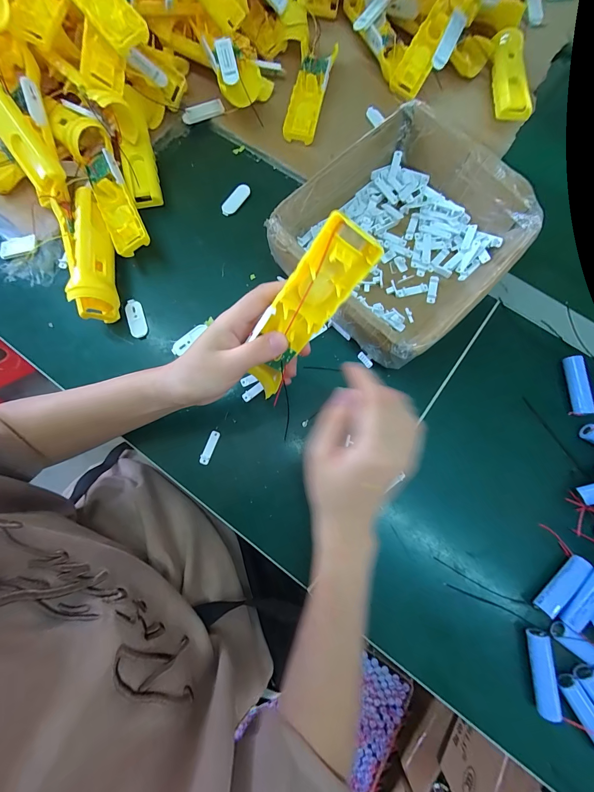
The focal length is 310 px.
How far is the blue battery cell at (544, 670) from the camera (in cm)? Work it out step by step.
Edges: (535, 629), (551, 723)
Actual span ~ 8.9 cm
Apparent span = sqrt((551 - 535)**2 + (723 - 629)**2) = 95 px
Depth = focal length * actual span / apparent span = 310 * 8.9 / 95 = 29.0 cm
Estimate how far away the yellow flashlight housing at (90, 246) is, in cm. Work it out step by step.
Edges: (83, 185), (106, 324)
Actual span ~ 16.6 cm
Apparent span = sqrt((106 - 83)**2 + (324 - 185)**2) = 141 px
Depth = focal length * actual span / apparent span = 310 * 16.6 / 141 = 36.5 cm
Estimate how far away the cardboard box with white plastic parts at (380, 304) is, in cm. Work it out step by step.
Edges: (336, 326), (504, 163)
Actual span ~ 26.4 cm
Apparent span = sqrt((504 - 336)**2 + (326 - 163)**2) = 234 px
Depth = focal length * actual span / apparent span = 310 * 26.4 / 234 = 35.0 cm
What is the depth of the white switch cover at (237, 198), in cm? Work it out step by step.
Edges: (248, 185), (223, 215)
Actual span ~ 5.2 cm
Apparent span = sqrt((248 - 223)**2 + (215 - 185)**2) = 39 px
Depth = focal length * actual span / apparent span = 310 * 5.2 / 39 = 41.3 cm
